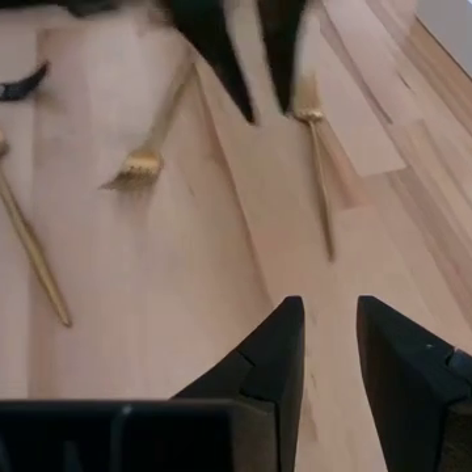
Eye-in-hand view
[request] Which way should the gripper drift, left or right, to bump into the long gold utensil at (143,164)?
[reply] left
[request] To bring the blue-handled utensil at (8,91) horizontally closer to the long gold utensil at (143,164), is moving it leftward in the image the wrong way?
[reply] yes
